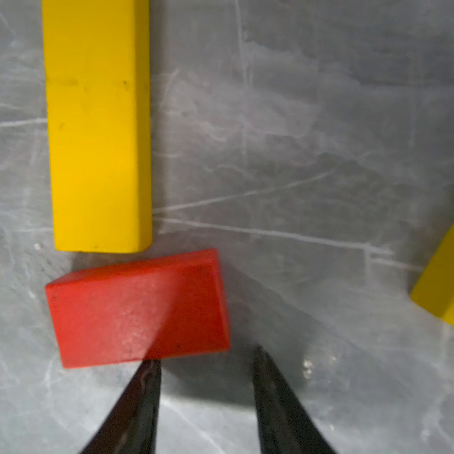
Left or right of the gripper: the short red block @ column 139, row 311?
left
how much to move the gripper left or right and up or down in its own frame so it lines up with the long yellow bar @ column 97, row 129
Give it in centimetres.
left 3.1, up 7.7
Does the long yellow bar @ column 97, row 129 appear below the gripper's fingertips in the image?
no
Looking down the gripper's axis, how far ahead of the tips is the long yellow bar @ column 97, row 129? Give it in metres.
0.019
